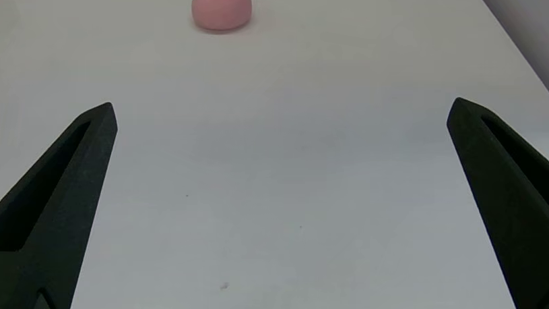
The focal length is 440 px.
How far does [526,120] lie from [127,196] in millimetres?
336

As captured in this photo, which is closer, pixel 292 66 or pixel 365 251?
pixel 365 251

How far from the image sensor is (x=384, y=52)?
45.1 cm

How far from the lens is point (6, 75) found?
0.400 meters

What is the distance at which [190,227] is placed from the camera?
295 mm

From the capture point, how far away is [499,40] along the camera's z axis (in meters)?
0.474

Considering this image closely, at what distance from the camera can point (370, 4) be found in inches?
20.50

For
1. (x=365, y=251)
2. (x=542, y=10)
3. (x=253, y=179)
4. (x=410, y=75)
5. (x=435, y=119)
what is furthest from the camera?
(x=542, y=10)

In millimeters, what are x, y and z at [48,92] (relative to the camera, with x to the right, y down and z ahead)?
(-210, -57, 386)

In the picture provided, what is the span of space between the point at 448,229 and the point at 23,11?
502 mm

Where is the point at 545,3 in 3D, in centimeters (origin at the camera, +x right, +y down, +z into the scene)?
(28.3, -15.9, 46.7)

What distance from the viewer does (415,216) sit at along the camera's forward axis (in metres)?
0.312

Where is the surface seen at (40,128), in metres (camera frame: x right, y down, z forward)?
(-0.198, -0.022, 0.352)

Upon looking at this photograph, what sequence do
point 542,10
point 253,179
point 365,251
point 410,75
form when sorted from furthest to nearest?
point 542,10 → point 410,75 → point 253,179 → point 365,251

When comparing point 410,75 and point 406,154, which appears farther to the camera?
point 410,75

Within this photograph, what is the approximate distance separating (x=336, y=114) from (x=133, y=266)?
8.17 inches

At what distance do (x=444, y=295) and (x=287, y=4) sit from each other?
1.208 ft

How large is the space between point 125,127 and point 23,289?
30.5 centimetres

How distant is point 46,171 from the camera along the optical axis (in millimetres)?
91

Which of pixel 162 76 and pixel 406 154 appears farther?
pixel 162 76

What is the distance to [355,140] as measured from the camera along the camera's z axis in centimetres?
36.0

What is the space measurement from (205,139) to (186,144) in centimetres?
1.6

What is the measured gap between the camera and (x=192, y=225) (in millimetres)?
296
